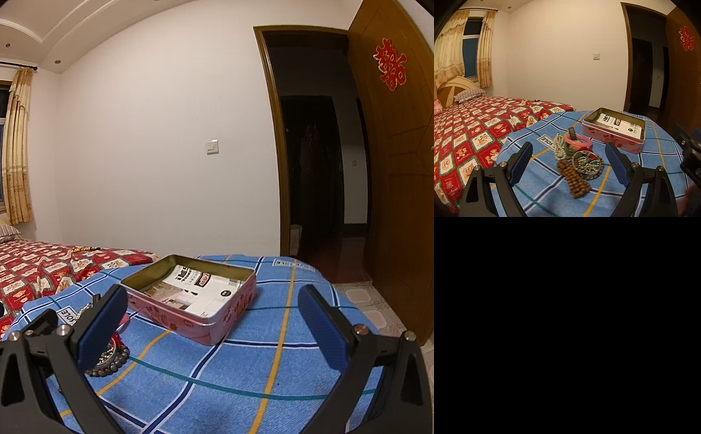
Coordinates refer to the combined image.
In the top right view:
The blue checked cloth at (642, 160) further away than point (582, 69)? Yes or no? -> No
Work out how far the open pink tin at (614, 131) is from the camera's viewpoint. Use mm. -> 254 mm
the camera and point (620, 34) more than 500 mm apart? Yes or no? -> Yes
Camera-to-point (620, 47) range, in mm? -> 1001 mm
Could you estimate how far point (528, 122) is from the camera, in mm? -> 387 mm
Say the depth of point (599, 97). Use mm. -> 1385 mm
